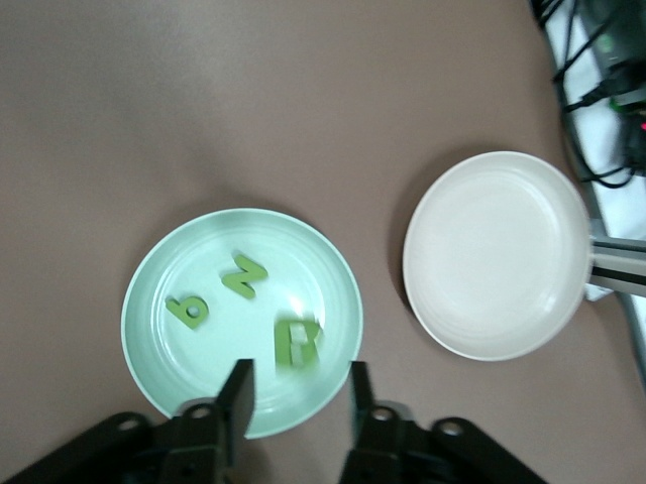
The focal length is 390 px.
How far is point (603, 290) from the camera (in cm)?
39.4
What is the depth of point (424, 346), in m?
0.381
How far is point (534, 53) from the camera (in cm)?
37.1
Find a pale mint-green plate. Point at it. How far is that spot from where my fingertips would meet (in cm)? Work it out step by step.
Where the fingertips would meet: at (301, 394), depth ≈ 16.4 cm
Pale mint-green plate: at (151, 303), depth ≈ 31.4 cm
Forward = object depth − fingertip depth = 31.4 − 16.4 = 15.0 cm
Right of the fingertips ≈ -13.0 cm
Down from the fingertips ≈ -1.6 cm
Straight-line distance = √(forward² + right² + down²) = √(15.0² + (-13.0)² + (-1.6)²) = 19.9 cm
